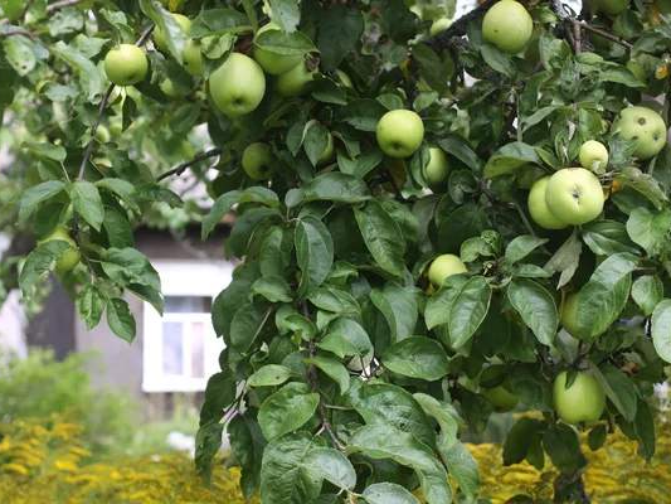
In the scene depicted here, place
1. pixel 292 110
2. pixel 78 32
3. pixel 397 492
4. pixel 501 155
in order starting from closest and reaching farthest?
pixel 397 492 → pixel 501 155 → pixel 292 110 → pixel 78 32

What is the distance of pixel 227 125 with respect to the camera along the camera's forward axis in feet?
6.32

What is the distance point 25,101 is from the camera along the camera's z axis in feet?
11.0

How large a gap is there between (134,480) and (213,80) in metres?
1.08

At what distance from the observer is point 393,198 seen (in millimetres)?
1594

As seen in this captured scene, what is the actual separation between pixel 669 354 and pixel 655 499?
4.11ft

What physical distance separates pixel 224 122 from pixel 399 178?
51 cm

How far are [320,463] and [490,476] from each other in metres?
1.28

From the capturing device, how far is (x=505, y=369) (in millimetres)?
1553

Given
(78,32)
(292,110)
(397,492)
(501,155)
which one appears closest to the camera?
(397,492)

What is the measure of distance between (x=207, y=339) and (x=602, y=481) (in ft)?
21.1

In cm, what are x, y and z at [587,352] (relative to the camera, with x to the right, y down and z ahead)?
(42, 17, 145)

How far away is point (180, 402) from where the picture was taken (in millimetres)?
7645

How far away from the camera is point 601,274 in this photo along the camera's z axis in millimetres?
1174

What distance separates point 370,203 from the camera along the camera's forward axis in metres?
1.34

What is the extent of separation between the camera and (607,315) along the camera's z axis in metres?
1.18

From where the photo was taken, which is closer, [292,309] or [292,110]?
[292,309]

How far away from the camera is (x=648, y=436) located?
151 cm

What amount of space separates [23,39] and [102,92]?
455 mm

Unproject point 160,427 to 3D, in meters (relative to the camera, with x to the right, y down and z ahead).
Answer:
(-1.41, 1.42, 6.94)

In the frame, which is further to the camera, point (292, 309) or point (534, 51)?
point (534, 51)

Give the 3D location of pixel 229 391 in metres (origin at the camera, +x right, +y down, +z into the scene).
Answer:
(-0.19, 0.25, 1.52)
